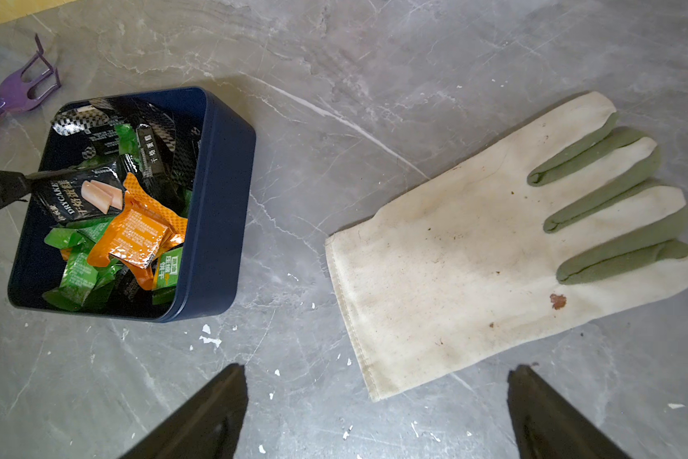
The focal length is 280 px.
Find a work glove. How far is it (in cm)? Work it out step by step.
Pixel: (460, 250)
Opposite edges: (337, 298), (660, 183)
Size in the image = sqrt((660 - 337)**2 + (298 - 183)**2) = 343 px
Actual size ~ 25.0 cm
Distance = focal length * actual size / size in the image = 280 * 25.0 / 343 = 20.4 cm
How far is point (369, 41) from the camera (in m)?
0.287
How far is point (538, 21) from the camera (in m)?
0.251
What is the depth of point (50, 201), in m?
0.249
